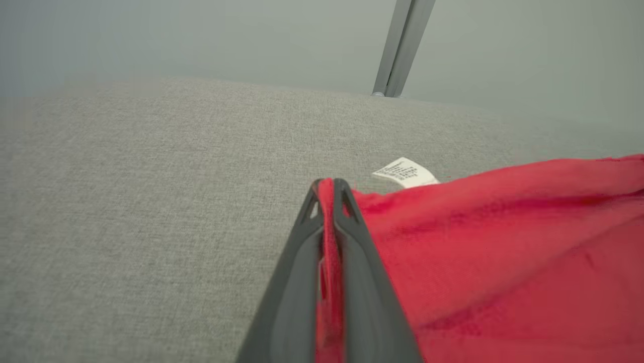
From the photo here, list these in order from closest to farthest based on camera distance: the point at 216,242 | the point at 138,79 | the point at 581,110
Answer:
1. the point at 216,242
2. the point at 138,79
3. the point at 581,110

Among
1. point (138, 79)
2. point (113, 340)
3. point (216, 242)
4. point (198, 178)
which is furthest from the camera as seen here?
point (138, 79)

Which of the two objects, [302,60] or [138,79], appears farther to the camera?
[302,60]

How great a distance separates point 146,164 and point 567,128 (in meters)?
0.491

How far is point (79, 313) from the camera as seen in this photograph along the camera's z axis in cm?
10.5

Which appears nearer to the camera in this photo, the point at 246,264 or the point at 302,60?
the point at 246,264

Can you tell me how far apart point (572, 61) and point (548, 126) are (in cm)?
46.7

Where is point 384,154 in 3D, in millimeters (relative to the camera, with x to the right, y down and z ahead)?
(53, -15, 215)

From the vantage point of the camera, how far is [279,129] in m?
0.226

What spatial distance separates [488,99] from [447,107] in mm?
445

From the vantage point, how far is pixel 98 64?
1.679 ft

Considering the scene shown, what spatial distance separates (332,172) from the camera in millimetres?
190

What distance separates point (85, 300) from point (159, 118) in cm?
16.2

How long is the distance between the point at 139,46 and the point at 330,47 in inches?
16.03

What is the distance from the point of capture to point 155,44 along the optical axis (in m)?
0.497

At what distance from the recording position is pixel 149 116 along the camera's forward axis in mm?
222

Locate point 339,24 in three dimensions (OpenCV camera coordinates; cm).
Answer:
(3.2, -30.5, 50.4)

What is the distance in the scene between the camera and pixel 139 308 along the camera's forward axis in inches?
4.33

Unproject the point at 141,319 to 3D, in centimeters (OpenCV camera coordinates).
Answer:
(-8.5, 6.9, 10.7)

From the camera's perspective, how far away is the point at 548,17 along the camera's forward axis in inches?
20.12

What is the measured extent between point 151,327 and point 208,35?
1.809ft

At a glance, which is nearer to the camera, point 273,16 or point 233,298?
point 233,298

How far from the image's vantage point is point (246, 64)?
1.787 feet
